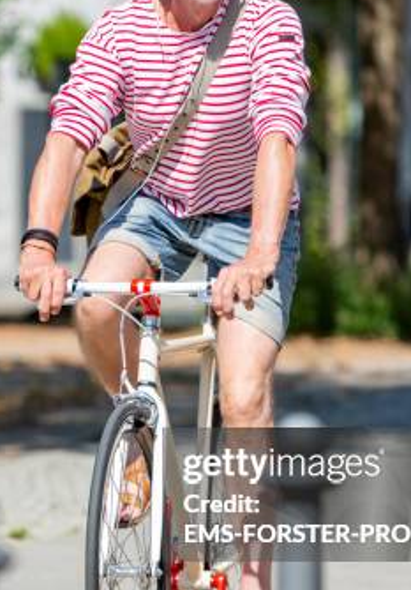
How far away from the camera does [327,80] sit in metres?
53.2

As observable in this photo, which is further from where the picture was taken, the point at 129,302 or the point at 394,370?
the point at 394,370

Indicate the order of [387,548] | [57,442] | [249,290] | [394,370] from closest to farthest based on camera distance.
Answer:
[249,290] < [387,548] < [57,442] < [394,370]

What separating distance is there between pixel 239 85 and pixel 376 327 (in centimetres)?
2627

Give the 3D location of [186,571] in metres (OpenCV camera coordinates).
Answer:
(-0.05, 0.65, 12.18)

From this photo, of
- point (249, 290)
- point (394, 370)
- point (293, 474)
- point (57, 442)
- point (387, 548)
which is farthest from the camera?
point (394, 370)

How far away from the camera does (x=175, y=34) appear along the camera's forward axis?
12044mm

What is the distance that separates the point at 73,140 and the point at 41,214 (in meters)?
0.38

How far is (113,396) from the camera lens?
11980mm

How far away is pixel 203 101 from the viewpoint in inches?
471

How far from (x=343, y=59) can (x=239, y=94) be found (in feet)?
135

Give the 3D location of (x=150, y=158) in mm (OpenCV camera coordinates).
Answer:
(-129, -322, 12240)

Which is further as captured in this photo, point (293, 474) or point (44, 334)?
point (44, 334)

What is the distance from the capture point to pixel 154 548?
38.2 ft

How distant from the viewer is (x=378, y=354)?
3619cm

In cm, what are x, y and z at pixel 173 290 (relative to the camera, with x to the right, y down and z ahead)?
(-7, -1, 1116)

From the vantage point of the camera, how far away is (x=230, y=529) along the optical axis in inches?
485

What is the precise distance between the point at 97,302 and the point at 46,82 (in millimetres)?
44192

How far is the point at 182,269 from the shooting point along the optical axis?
12.4 meters

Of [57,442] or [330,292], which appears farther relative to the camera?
[330,292]

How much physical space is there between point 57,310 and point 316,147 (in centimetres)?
4284

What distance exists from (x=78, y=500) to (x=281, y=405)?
8.34m

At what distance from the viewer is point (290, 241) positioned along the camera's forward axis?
12.2 metres
